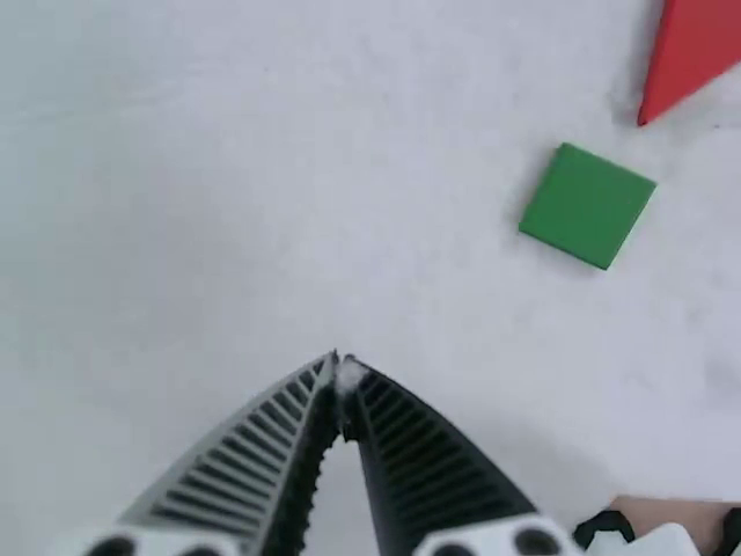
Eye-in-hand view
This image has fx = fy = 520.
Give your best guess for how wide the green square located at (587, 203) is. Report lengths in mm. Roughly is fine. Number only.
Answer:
35
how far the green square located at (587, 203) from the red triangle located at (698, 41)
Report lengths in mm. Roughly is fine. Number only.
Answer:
59
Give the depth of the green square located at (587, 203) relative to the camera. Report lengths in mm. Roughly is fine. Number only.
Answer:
187
